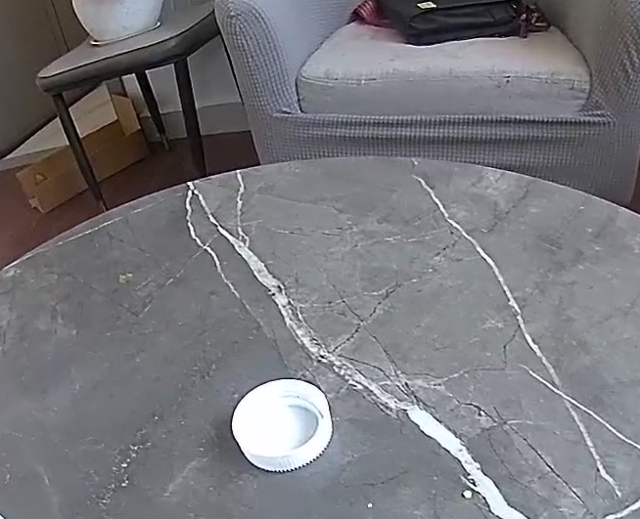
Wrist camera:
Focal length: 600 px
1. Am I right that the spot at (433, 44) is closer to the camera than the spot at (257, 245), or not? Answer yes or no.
No.
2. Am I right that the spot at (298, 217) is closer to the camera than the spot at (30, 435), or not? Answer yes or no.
No.
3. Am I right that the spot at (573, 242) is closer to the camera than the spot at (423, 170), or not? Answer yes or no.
Yes.
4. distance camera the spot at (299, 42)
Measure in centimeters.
101.3 cm.
